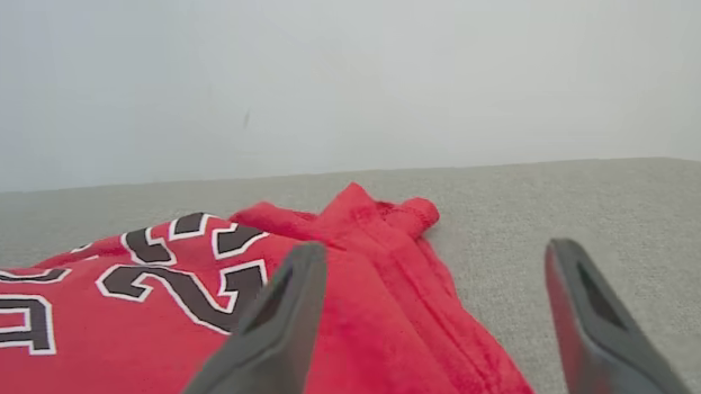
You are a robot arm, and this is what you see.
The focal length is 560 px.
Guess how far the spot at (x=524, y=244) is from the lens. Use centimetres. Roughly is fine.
35 centimetres

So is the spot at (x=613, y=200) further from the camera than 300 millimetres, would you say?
yes

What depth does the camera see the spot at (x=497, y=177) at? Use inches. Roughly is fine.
18 inches

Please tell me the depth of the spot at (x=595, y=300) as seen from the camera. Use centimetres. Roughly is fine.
9 centimetres

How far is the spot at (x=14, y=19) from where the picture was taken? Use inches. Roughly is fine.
27 inches

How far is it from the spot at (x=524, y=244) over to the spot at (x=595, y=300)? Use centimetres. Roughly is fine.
27 centimetres

